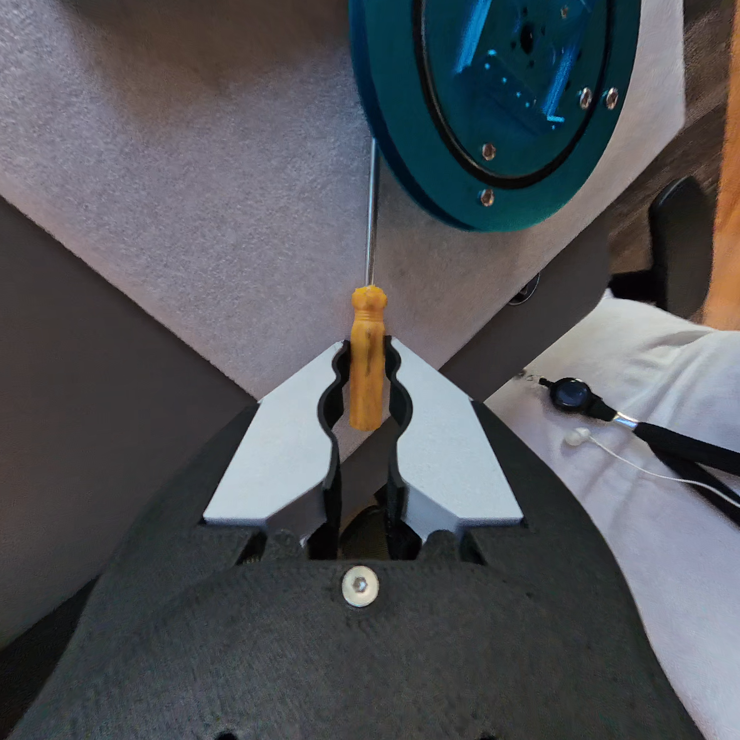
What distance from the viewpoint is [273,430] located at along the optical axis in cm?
8.5

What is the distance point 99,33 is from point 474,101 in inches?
4.61

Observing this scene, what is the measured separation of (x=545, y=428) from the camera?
285mm

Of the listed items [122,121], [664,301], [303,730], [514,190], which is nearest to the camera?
[303,730]

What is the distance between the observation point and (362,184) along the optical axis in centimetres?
13.4

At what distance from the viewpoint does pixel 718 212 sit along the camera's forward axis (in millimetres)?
1462

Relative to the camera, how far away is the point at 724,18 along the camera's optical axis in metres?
1.071

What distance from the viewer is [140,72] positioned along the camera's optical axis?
9.7 centimetres

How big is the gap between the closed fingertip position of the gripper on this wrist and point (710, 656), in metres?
0.275

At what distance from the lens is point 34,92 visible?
9.0 cm

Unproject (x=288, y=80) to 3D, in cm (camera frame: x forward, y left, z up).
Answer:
(11.2, 2.9, 10.5)

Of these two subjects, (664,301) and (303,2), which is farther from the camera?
(664,301)

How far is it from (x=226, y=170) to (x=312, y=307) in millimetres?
59

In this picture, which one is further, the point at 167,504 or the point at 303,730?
the point at 167,504

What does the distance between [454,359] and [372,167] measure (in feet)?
0.366

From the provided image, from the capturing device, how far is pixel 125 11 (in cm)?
9.2

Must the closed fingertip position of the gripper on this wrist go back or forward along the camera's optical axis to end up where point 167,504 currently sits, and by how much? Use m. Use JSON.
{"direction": "back", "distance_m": 0.086}

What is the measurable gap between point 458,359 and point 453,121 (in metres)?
0.119

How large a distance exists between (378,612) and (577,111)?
7.13 inches

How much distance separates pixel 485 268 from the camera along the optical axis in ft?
0.575

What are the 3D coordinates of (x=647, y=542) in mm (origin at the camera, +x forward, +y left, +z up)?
(222, -198, -123)

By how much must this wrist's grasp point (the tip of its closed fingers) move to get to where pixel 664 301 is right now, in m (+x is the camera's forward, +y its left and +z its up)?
(0.291, -0.422, 0.084)

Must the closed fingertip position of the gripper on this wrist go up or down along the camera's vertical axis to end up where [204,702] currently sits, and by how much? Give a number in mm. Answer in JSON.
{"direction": "down", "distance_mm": 57}

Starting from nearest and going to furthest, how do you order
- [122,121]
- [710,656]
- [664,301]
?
[122,121], [710,656], [664,301]

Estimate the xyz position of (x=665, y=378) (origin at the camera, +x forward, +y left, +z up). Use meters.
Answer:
(0.260, -0.247, -0.007)

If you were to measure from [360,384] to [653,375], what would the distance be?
0.898ft

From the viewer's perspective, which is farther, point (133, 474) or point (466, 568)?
point (133, 474)
